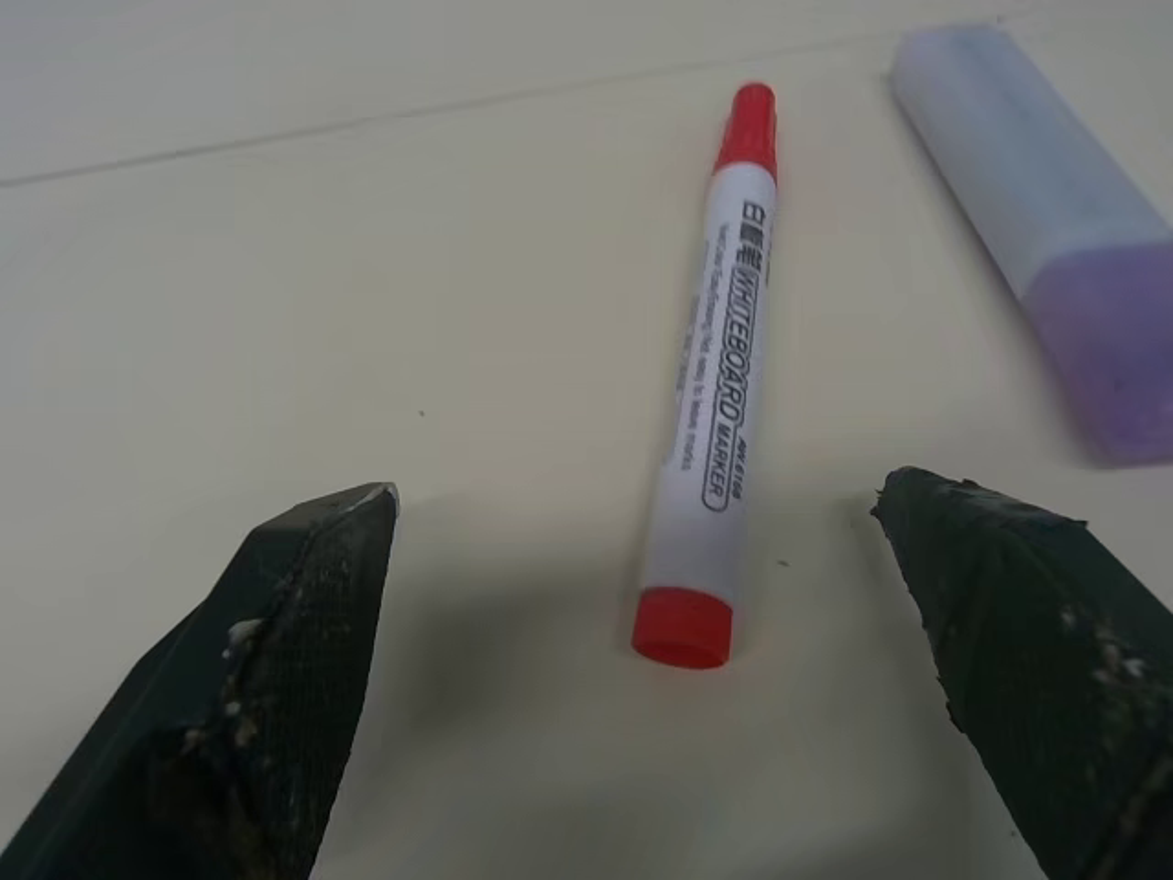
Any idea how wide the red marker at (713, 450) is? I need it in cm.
1.4 cm or so.
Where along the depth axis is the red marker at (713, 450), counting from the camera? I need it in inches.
It's 4.4 in away.
